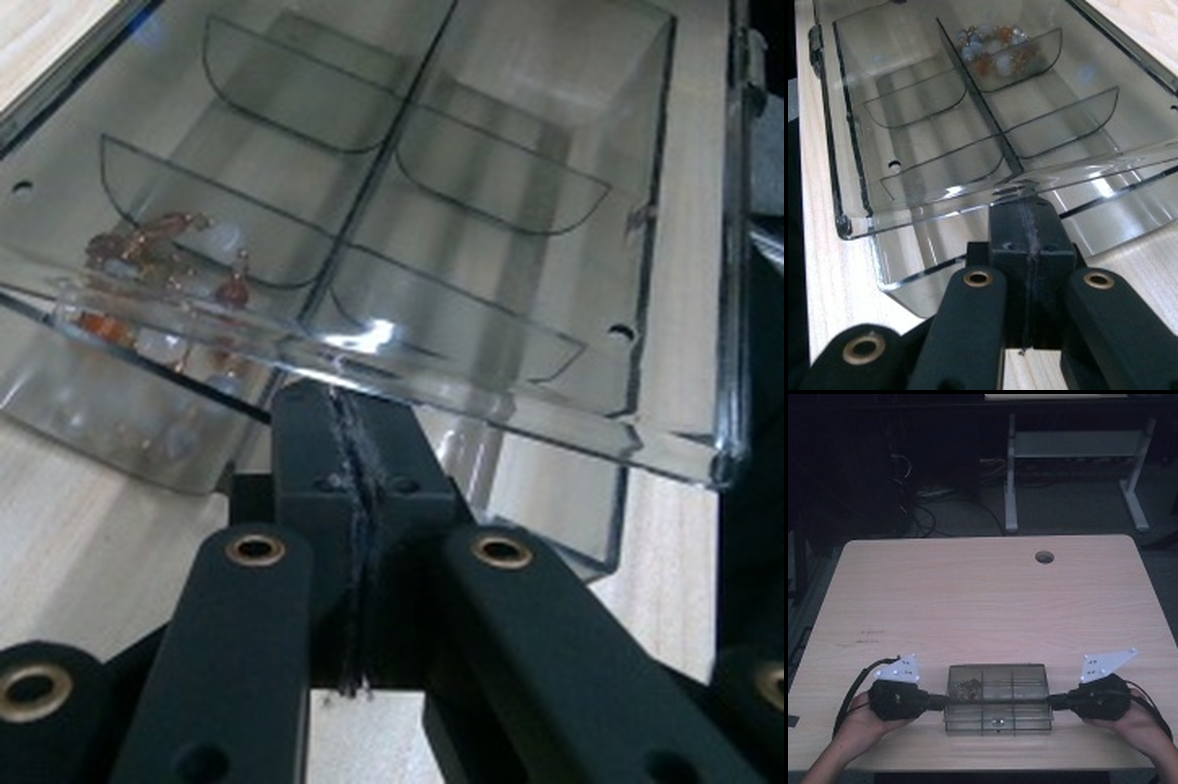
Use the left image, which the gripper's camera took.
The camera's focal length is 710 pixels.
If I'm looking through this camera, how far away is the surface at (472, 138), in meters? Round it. 0.24m
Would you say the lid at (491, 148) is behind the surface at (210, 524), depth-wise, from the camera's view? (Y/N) Y
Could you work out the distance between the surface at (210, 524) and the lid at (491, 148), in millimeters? 158mm
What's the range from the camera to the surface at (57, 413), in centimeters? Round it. 13cm
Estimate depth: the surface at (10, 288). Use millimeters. 108mm
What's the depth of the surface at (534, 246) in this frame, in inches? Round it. 9in
